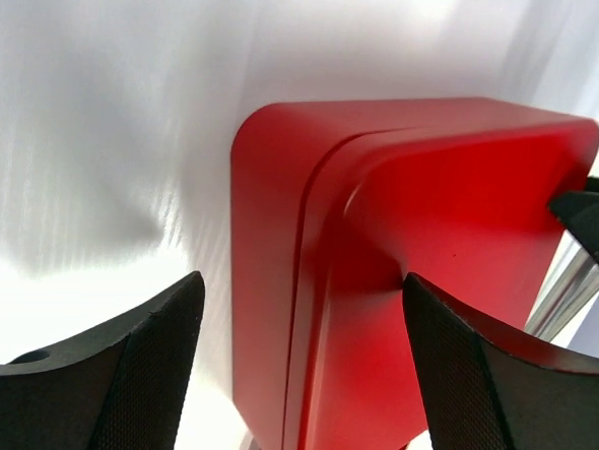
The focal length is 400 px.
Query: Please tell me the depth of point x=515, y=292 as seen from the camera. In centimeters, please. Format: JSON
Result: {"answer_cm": 21.4}
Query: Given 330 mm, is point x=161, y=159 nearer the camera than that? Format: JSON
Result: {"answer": true}
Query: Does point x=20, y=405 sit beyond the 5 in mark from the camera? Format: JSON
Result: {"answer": false}
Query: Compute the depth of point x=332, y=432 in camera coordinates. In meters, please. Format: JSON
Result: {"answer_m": 0.168}
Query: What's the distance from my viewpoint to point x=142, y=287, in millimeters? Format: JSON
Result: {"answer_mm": 163}
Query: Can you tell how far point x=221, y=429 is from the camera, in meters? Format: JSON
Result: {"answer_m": 0.229}
